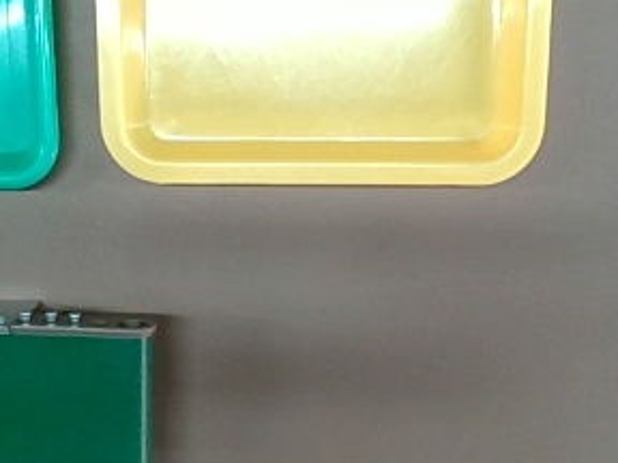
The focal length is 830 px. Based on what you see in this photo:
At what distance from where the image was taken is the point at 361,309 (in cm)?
53.8

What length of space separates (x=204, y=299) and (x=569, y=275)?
0.773 ft

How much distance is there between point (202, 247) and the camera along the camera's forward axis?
1.741ft

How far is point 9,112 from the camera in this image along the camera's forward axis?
51.6 centimetres

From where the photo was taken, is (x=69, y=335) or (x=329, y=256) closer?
(x=69, y=335)

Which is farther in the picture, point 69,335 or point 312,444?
point 312,444

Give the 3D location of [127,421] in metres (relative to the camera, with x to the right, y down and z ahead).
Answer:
(-0.107, 0.112, 0.484)

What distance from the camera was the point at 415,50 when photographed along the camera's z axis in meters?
0.514

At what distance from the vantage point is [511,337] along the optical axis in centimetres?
54.2

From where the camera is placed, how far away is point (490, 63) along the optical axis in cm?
51.5

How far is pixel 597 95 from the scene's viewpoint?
0.519m

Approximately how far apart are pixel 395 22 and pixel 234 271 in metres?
0.184

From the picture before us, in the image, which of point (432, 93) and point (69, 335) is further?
point (432, 93)

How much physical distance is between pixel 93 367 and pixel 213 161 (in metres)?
0.141

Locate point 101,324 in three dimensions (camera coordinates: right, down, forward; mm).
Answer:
(-120, 54, 479)

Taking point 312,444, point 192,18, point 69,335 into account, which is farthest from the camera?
point 312,444

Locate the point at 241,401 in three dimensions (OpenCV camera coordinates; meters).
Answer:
(-0.045, 0.113, 0.547)

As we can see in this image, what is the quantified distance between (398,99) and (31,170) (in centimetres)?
22.9

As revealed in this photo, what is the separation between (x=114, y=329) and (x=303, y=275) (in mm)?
126

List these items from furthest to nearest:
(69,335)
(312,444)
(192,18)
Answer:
(312,444)
(192,18)
(69,335)

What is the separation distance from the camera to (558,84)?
1.696 ft

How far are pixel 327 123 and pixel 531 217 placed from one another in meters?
0.143

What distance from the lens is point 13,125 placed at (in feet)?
1.698
